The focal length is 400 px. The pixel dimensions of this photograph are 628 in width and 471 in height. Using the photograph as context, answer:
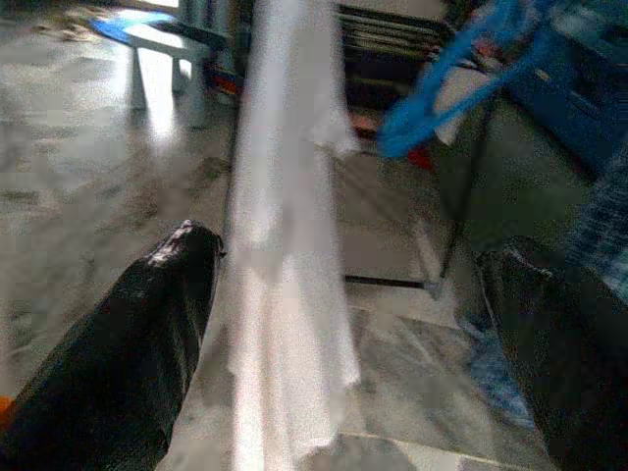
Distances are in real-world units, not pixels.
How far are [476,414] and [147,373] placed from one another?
2.933 ft

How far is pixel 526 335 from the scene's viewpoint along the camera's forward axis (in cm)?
7.8

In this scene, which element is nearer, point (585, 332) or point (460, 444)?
point (585, 332)

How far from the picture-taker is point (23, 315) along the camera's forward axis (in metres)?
0.801

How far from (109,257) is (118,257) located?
2.0cm

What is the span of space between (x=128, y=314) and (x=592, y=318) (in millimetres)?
76

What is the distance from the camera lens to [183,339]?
75mm

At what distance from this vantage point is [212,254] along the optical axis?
0.088 m

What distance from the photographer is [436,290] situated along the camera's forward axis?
0.994 meters

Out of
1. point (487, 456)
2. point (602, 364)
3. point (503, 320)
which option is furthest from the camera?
point (487, 456)

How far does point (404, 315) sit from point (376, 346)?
0.120m

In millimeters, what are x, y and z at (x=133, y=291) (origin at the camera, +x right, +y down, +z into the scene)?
(-31, 11, 67)

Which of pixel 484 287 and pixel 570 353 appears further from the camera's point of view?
pixel 484 287

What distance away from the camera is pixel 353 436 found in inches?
28.43

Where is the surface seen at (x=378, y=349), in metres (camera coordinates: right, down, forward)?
(0.138, 0.263, 0.858)

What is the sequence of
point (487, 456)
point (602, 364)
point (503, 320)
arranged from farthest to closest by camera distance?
point (487, 456)
point (503, 320)
point (602, 364)

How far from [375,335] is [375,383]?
0.112 metres

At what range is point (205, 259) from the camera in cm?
8.4

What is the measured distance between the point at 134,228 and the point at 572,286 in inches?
41.93

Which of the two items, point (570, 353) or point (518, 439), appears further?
point (518, 439)

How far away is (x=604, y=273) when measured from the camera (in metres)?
0.494

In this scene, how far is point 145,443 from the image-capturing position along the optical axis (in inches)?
2.62

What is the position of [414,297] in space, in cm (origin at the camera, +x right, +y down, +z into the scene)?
(24.8, 16.9, 97.9)
